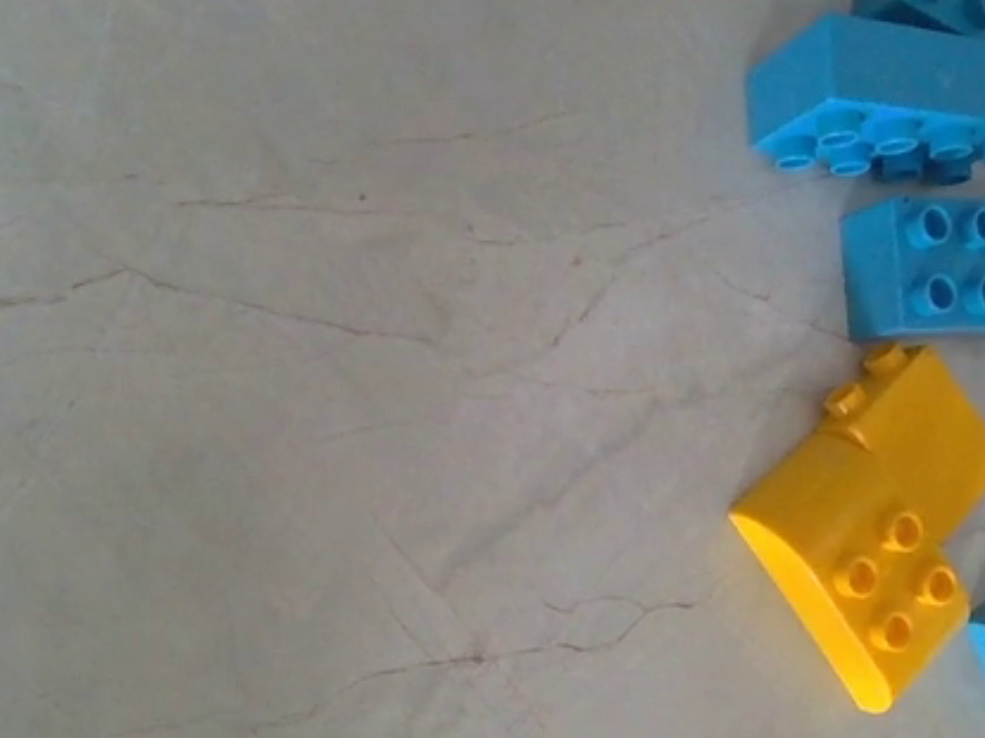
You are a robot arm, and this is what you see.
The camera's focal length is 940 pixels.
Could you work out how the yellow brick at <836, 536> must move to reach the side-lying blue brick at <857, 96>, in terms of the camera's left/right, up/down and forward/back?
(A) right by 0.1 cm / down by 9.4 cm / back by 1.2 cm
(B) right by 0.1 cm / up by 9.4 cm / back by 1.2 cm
B
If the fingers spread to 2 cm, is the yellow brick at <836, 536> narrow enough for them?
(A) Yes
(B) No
B
